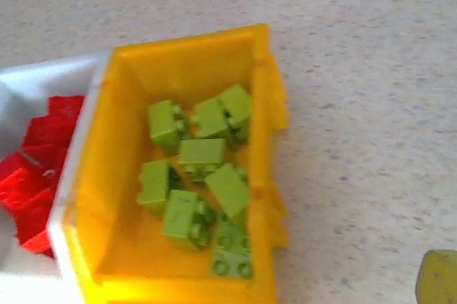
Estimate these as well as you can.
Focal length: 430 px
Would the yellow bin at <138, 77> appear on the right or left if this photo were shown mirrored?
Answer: right
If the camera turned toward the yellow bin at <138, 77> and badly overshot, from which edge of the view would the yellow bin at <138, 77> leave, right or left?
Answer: right
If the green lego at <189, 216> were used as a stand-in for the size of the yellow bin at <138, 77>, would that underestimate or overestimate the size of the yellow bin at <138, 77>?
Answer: underestimate
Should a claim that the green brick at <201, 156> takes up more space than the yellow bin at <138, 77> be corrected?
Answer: yes
